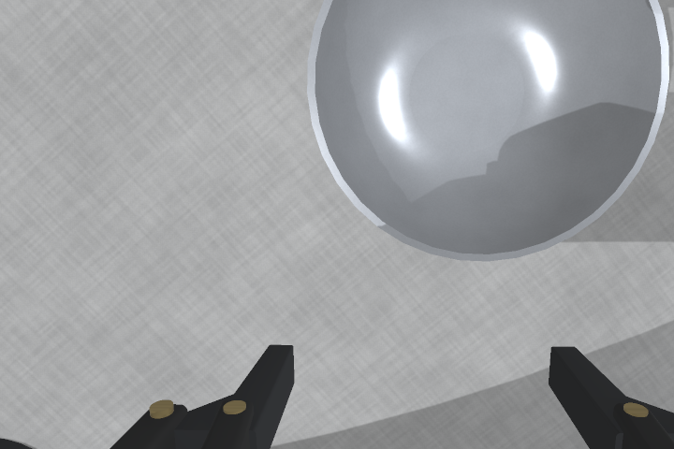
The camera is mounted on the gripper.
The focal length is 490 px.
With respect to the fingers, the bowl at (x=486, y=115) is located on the right.
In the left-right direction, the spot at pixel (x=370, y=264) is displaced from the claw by 18 mm to the left.
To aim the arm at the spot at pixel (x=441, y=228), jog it 14 mm to the right and 22 mm up.
